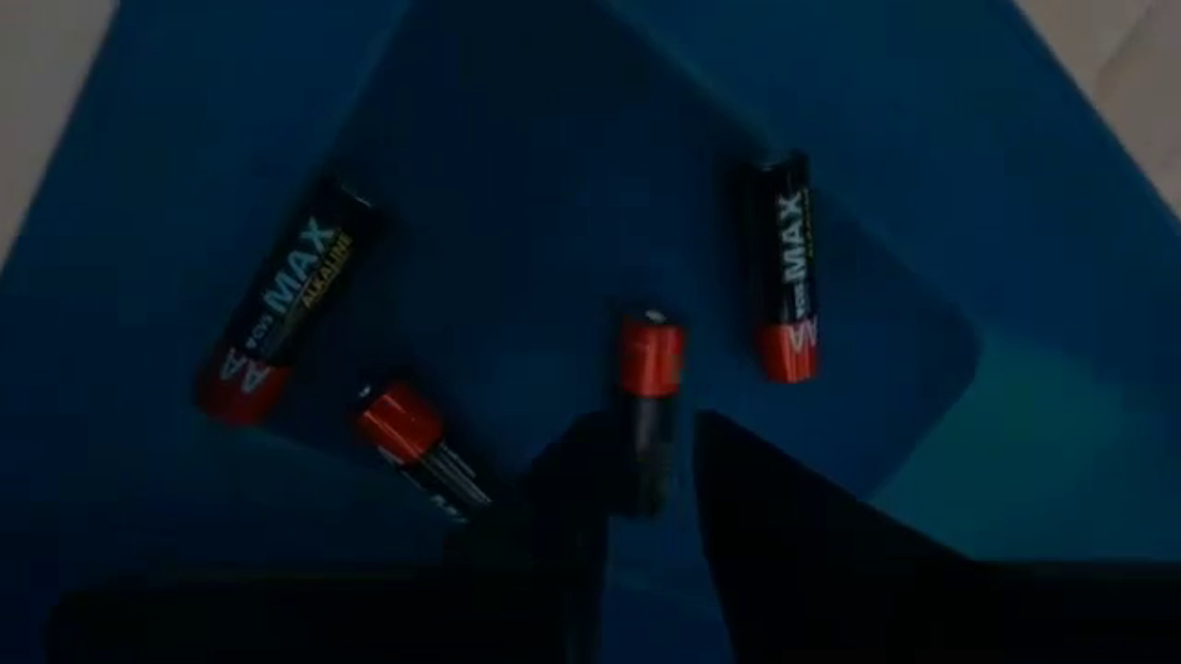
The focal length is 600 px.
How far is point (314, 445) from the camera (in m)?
0.128
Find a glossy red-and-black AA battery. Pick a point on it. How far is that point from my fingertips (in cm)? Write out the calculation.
Where the fingertips would meet: pixel (649, 441), depth: about 11.0 cm
Glossy red-and-black AA battery: pixel (399, 423), depth: about 12.2 cm
Forward = object depth - fingertip depth = 12.2 - 11.0 = 1.2 cm
Right of the fingertips: about -5.0 cm
Down from the fingertips: about -0.1 cm
Distance = sqrt(forward^2 + right^2 + down^2) = sqrt(1.2^2 + (-5.0)^2 + (-0.1)^2) = 5.1 cm
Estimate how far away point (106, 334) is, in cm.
11.1
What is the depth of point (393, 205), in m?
0.115
